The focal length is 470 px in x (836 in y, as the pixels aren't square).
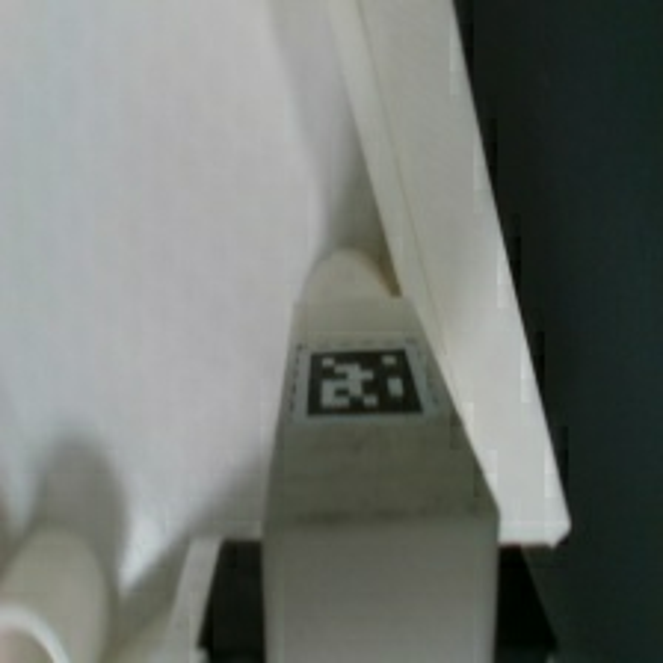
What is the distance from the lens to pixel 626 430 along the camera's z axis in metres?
0.161

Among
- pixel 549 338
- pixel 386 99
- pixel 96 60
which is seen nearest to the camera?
pixel 386 99

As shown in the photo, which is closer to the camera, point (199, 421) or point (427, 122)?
point (427, 122)

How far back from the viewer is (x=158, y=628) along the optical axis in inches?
6.20

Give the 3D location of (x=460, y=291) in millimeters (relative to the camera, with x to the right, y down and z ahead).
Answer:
(32, -5, 123)

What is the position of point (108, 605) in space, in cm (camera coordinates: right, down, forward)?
(-7.7, 5.3, 15.8)

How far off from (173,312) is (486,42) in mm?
105

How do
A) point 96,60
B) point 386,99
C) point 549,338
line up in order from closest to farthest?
point 386,99 → point 96,60 → point 549,338

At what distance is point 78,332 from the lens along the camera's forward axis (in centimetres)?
14.5

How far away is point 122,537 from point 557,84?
0.159 metres

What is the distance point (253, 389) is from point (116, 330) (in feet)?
0.141

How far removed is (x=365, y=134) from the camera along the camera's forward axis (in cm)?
11.5

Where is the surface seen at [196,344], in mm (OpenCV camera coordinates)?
(-44, 3, 147)

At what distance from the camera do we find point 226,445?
0.497 ft

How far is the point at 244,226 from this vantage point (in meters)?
0.142

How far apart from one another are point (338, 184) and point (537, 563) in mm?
104

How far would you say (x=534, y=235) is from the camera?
149mm

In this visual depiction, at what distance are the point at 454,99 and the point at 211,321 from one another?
81mm

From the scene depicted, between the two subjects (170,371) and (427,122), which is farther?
(170,371)

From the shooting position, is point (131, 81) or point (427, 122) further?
point (131, 81)

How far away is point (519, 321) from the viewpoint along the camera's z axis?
0.124m

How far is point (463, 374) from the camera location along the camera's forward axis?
0.127m
